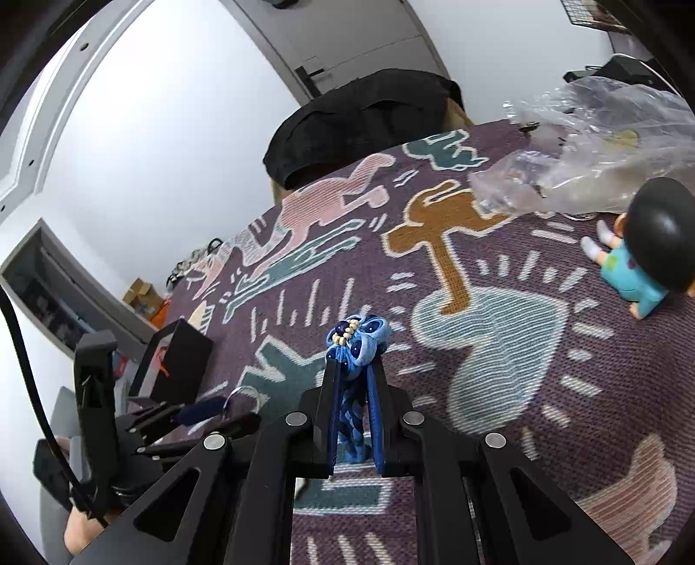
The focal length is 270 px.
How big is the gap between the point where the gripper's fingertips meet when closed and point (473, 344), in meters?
0.084

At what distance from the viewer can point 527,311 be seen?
0.151 meters

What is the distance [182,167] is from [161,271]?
1.027 metres

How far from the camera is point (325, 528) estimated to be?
0.397 feet

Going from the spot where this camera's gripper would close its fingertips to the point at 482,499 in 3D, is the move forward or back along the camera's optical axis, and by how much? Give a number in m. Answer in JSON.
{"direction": "back", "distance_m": 0.080}

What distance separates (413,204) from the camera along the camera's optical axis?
29.3cm

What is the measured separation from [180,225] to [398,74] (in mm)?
1881

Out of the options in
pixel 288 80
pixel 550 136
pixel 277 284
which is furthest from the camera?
pixel 288 80

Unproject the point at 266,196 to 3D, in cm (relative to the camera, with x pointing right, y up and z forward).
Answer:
(-57.0, 68.8, 163.6)

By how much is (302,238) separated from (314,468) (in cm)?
35.0

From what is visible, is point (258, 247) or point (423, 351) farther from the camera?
point (258, 247)

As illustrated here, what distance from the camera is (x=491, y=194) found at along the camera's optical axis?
19.5 centimetres

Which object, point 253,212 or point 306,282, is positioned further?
point 253,212

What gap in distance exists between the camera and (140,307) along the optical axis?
202.8 cm

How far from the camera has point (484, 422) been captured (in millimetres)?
126

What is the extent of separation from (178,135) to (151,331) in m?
1.986

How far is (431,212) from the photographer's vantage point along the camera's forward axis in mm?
269

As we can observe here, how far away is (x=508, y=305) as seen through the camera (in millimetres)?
162

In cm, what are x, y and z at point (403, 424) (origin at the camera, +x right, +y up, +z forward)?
(1.5, -3.7, 7.2)

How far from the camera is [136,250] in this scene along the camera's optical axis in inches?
69.15

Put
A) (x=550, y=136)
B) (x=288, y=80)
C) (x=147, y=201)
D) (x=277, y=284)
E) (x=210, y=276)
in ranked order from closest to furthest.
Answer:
(x=550, y=136)
(x=277, y=284)
(x=210, y=276)
(x=288, y=80)
(x=147, y=201)

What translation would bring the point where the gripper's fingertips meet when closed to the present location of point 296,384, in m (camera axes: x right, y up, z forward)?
(-0.047, -0.035, 0.084)

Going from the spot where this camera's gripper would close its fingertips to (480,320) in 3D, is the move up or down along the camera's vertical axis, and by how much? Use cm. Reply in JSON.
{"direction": "up", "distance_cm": 2.2}

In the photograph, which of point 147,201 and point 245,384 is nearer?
point 245,384

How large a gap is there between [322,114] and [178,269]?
177.1 cm

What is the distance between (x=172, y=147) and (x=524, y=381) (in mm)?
2025

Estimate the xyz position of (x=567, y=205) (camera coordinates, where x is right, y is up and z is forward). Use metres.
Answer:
(0.154, 0.067, 0.136)
